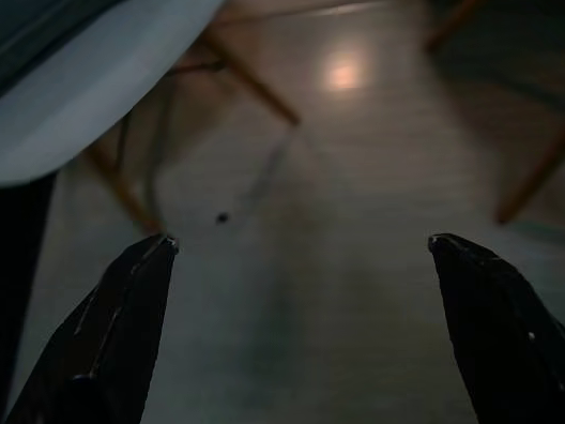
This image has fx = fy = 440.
| farther object (the point at [451, 297] | the point at [176, 160]) | point at [176, 160] |
| camera depth of the point at [293, 360] (centimeters) | 79.1 |
| the point at [451, 297] / the point at [211, 313] distance (centimeters) | 75.4 |
| range to the point at [212, 338] (centimeters) | 80.9 |
| the point at [118, 230] camera distance (centimeters) | 86.8 |
| depth to the point at [316, 390] (centimeters) | 78.0 |
